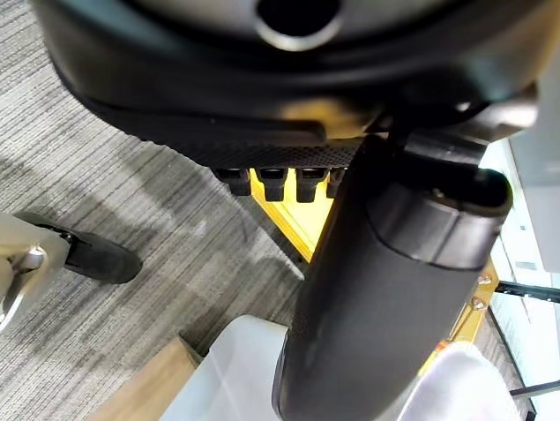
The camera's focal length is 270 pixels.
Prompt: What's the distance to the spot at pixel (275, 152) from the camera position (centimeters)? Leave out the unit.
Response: 9.4

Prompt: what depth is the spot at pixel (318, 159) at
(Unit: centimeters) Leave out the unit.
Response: 9.2

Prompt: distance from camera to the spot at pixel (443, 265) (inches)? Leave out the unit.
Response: 2.5

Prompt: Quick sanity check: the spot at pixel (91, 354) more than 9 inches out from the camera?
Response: Yes.

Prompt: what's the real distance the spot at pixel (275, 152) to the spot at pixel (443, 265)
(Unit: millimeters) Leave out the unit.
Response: 61

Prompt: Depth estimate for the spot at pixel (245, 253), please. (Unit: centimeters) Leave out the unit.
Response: 66.6

